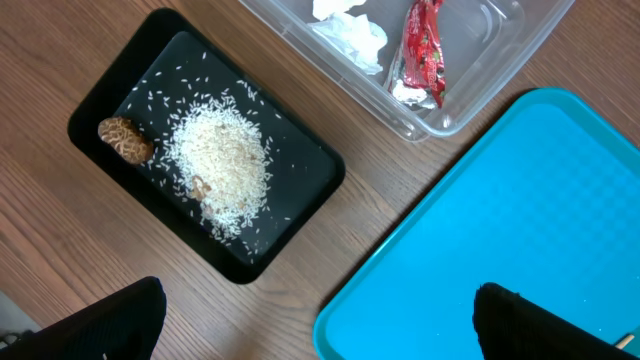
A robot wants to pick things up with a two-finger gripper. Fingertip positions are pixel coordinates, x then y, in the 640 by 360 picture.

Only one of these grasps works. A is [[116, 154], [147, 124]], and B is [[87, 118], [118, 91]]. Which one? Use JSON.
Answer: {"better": "A", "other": "misses"}

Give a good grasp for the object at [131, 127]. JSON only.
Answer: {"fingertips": [[120, 109], [149, 169]]}

